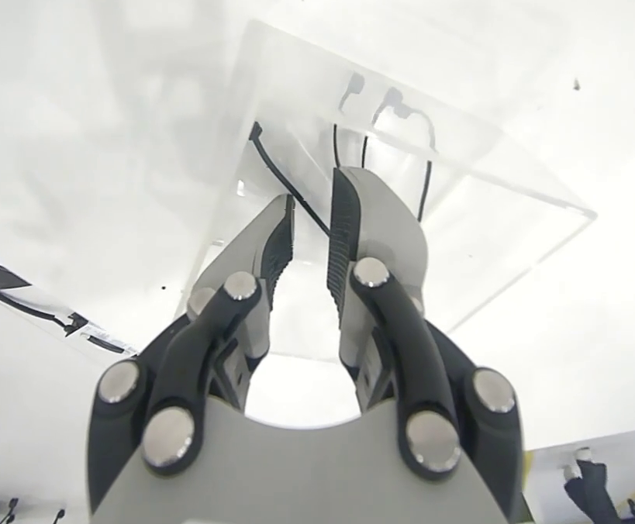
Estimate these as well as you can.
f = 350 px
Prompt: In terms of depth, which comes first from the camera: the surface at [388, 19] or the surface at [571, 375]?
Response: The surface at [388, 19]

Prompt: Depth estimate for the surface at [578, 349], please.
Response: 25.9 centimetres

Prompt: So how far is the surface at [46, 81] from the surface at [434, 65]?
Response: 11.7 centimetres

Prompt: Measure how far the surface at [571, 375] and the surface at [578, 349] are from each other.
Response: 4.4 centimetres

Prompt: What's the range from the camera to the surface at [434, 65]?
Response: 9.7 centimetres

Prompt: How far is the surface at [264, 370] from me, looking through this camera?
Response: 25.0 centimetres

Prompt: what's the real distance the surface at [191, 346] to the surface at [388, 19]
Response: 9.8 centimetres

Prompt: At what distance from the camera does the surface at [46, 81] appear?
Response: 9.0 centimetres

